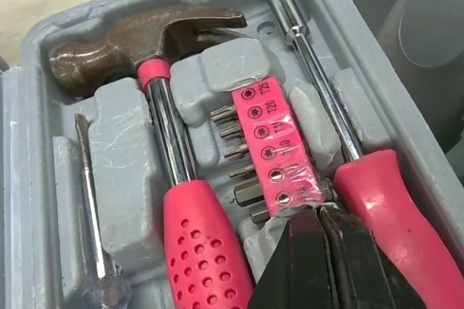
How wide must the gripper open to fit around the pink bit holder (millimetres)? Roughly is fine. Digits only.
15
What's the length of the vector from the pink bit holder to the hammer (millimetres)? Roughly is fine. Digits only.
61
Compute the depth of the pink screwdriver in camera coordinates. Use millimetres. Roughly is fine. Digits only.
92
